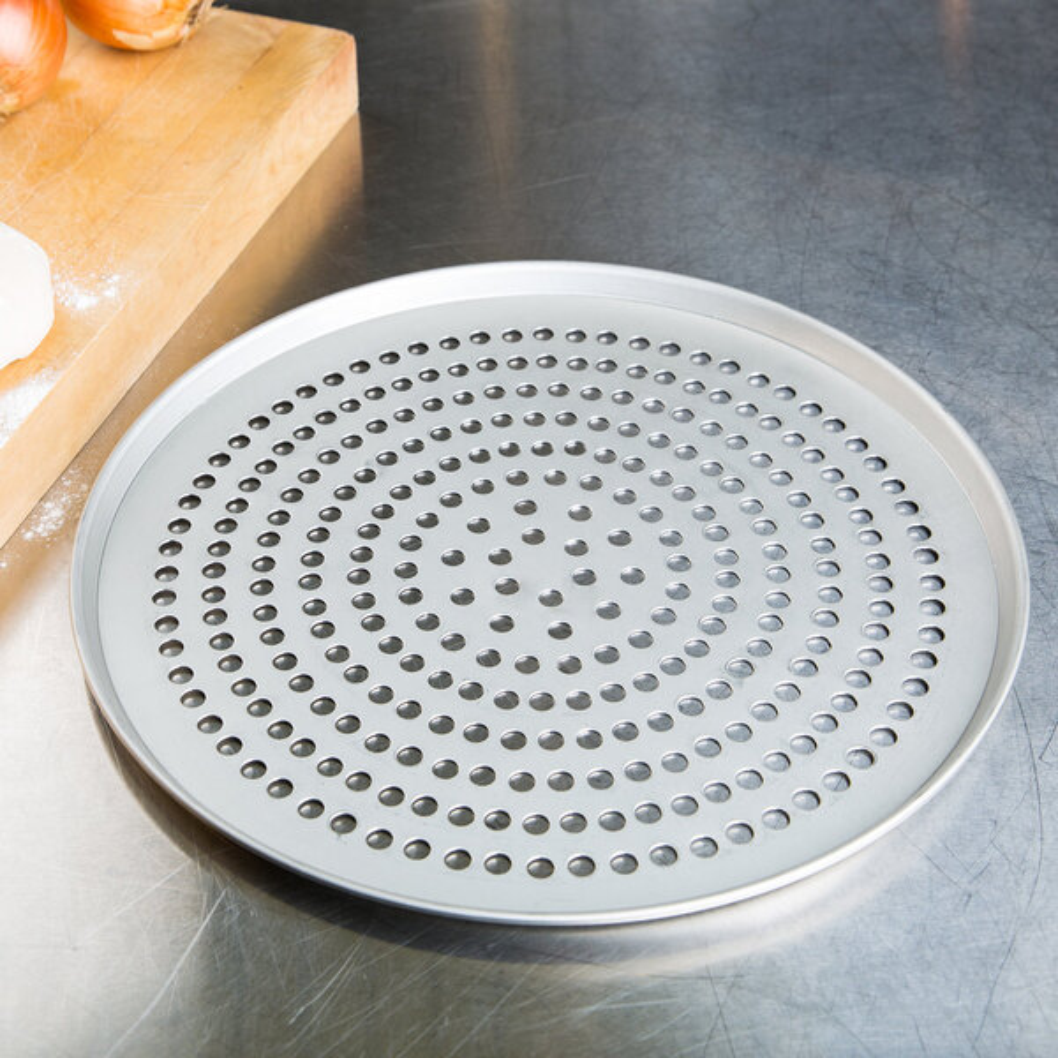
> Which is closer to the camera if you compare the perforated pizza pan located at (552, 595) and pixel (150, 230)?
The perforated pizza pan located at (552, 595).
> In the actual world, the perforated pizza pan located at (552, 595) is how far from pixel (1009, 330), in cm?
28.9 centimeters.
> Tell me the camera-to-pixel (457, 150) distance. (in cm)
122.0 centimeters.
